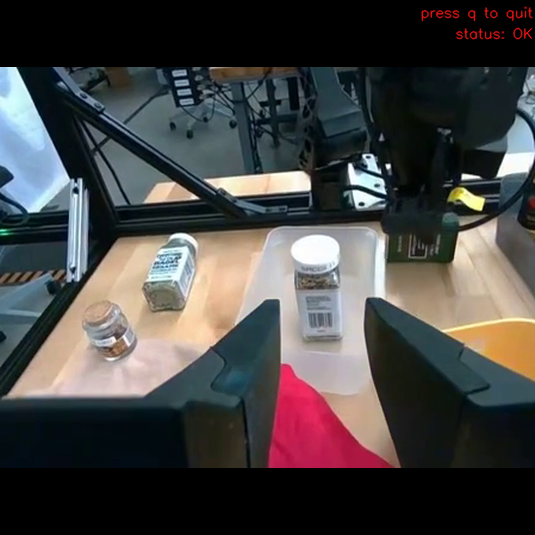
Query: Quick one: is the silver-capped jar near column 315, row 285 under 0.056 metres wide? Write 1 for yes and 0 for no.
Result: 1
